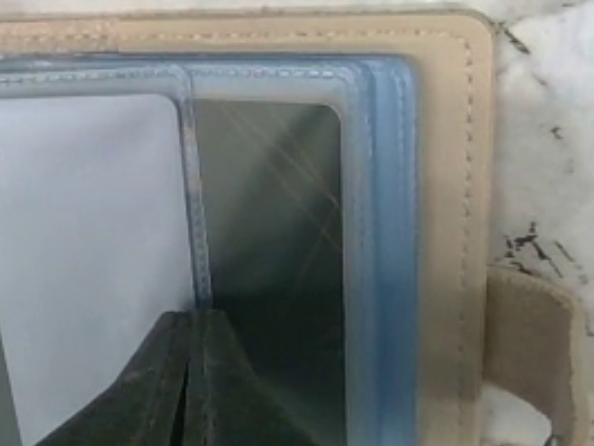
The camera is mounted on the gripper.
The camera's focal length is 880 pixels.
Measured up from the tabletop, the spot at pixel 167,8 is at 0 millimeters.
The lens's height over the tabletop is 132 millimeters.
